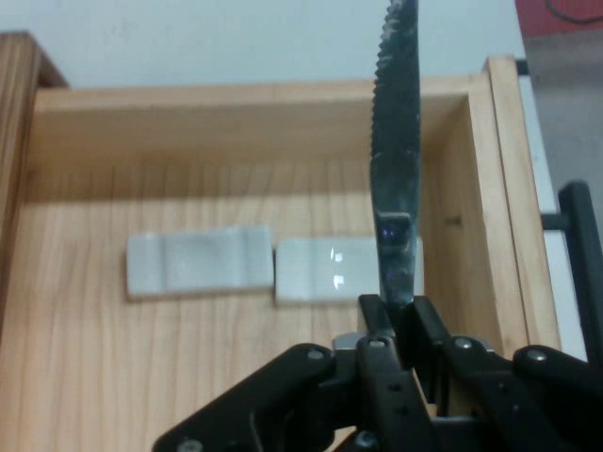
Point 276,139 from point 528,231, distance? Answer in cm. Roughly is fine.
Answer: ~18 cm
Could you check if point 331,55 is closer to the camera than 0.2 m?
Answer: nope
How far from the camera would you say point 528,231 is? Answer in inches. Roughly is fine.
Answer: ~13 in
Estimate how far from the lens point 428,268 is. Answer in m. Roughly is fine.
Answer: ~0.41 m
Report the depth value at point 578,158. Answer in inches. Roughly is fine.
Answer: ~53 in
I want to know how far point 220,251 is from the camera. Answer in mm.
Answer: ~396 mm
